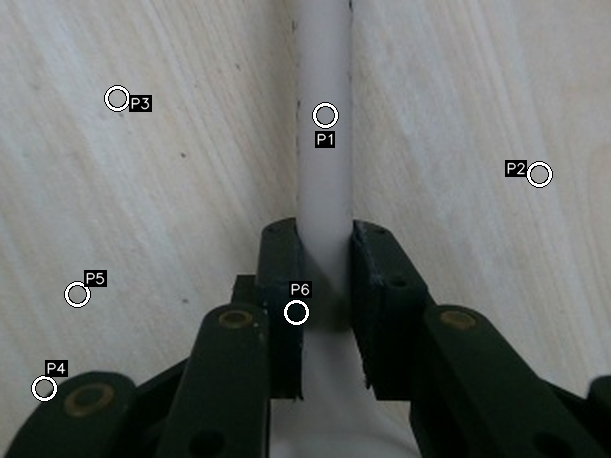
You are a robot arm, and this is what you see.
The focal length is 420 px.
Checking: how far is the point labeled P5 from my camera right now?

Around 110mm.

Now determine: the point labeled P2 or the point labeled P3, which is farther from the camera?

The point labeled P2.

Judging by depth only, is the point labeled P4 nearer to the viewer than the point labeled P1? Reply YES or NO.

NO.

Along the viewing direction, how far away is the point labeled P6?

Around 74mm.

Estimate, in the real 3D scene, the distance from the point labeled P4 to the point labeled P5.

Around 28mm.

